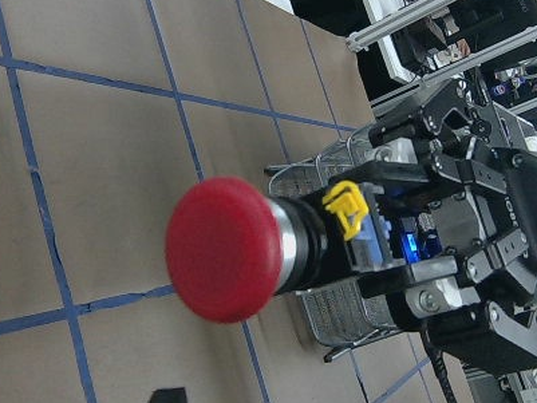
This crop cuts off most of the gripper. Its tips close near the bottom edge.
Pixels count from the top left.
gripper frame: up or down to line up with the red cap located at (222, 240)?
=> Up.
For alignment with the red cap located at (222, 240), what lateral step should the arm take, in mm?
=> 47 mm to the left.
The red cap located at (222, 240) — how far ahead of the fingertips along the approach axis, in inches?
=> 1.9 in.
